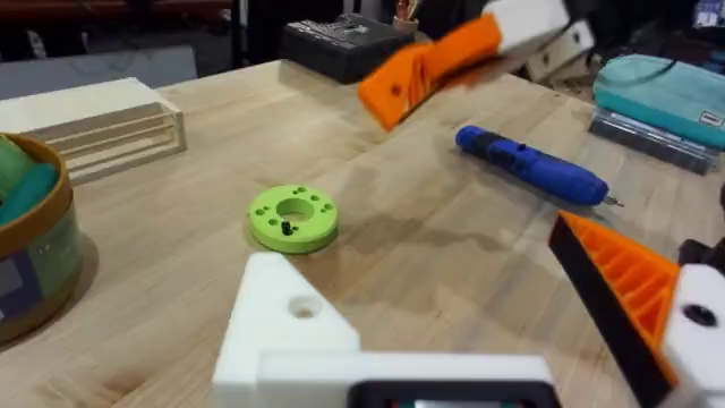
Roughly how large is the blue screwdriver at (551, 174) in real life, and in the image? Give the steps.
Physical span ≈ 23.9 cm
Opposite edges: (457, 134), (622, 205)
Span in pixels = sqrt((622 - 457)^2 + (205 - 134)^2) = 180 px
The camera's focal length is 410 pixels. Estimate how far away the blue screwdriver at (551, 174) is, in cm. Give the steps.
Depth = focal length * physical span / span in pixels = 410 * 23.9 / 180 = 54.4 cm
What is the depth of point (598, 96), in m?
0.745
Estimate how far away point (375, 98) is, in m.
0.288
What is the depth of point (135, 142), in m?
0.466
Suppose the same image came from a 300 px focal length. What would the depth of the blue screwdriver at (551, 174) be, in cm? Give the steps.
Depth = focal length * physical span / span in pixels = 300 * 23.9 / 180 = 39.8 cm
